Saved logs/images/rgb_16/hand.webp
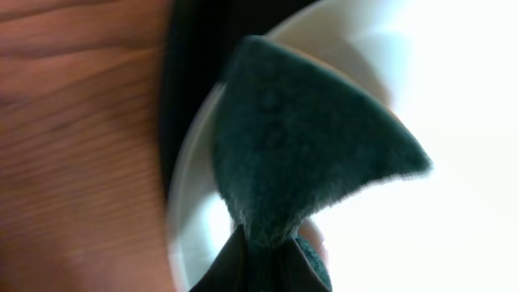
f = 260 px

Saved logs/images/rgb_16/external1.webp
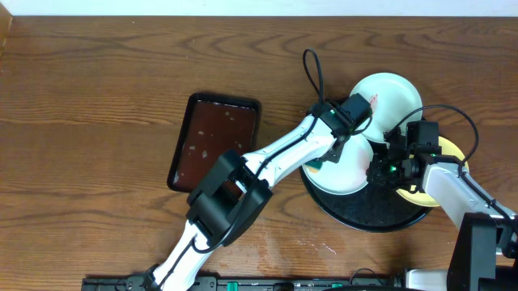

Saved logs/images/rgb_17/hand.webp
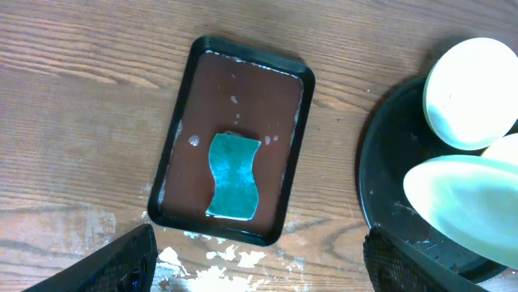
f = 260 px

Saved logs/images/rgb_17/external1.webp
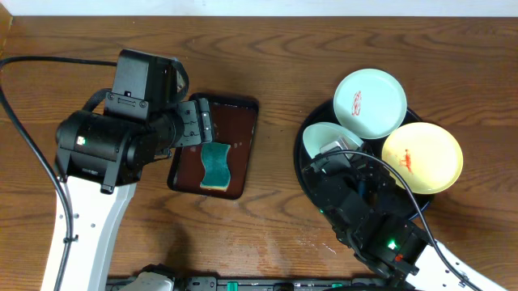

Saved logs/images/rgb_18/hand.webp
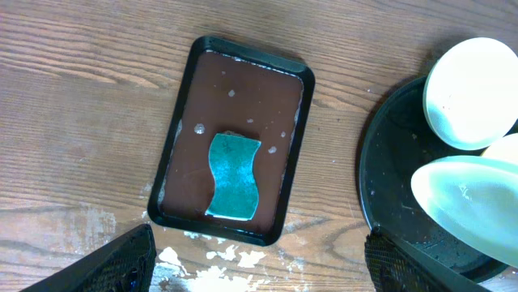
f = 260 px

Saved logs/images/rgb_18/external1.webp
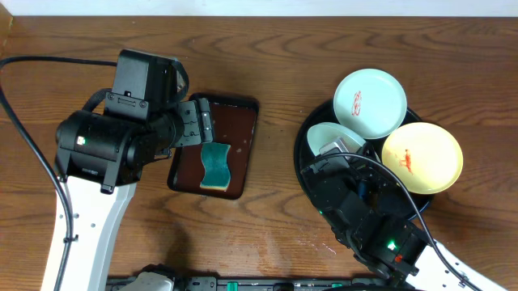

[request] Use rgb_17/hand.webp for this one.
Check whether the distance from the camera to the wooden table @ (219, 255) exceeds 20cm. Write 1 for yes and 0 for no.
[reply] 1
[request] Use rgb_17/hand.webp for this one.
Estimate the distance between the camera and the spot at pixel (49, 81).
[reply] 37.1cm
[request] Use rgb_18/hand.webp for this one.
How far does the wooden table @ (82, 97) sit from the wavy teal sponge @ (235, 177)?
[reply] 25.1cm
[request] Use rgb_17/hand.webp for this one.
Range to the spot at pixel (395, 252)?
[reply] 7.5cm
